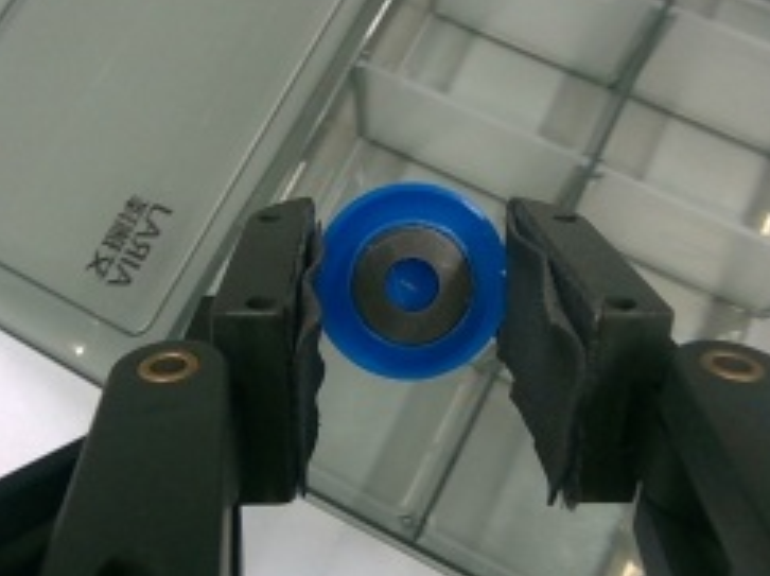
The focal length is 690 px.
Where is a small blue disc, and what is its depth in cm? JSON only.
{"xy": [424, 211], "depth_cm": 9.5}
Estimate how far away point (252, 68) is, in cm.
21.6
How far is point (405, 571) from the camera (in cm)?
18.5
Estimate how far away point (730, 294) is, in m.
0.19
